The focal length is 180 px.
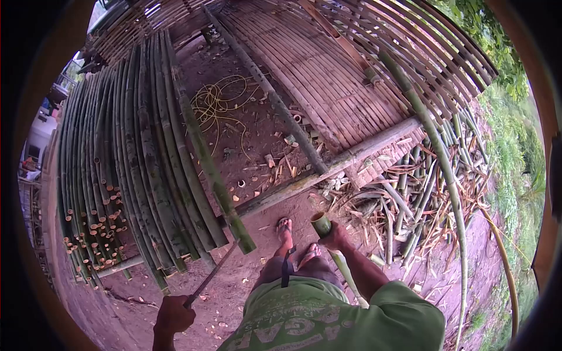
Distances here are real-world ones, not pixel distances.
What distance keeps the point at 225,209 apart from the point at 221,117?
1.05m

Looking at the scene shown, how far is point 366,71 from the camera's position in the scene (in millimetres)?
734

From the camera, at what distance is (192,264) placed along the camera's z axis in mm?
1152

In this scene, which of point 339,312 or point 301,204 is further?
point 301,204

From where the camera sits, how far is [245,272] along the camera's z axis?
117.8cm

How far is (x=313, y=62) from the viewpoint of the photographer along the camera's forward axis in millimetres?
818

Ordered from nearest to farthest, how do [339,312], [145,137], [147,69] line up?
[339,312], [145,137], [147,69]

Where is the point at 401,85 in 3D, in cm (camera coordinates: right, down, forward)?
(51.1, -40.5, 60.8)

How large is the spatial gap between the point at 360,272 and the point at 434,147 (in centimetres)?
66.4

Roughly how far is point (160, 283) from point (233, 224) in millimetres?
507

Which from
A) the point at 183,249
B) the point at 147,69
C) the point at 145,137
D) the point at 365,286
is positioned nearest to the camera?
the point at 365,286

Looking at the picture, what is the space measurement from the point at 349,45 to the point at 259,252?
1.45 meters

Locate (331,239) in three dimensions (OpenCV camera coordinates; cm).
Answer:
(14.8, 20.6, 54.7)

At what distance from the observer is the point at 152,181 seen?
651 millimetres

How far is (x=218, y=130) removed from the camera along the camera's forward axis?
139.6 cm

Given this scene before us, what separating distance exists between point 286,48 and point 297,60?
12.6cm

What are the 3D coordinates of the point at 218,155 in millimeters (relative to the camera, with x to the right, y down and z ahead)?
(-531, -159, 1339)

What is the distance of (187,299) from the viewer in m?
0.29

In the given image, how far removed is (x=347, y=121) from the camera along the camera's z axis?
0.75 metres

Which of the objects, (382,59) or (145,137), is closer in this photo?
(382,59)

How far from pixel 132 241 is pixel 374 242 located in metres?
2.13

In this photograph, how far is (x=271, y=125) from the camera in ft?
4.48

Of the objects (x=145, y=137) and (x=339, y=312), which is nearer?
(x=339, y=312)
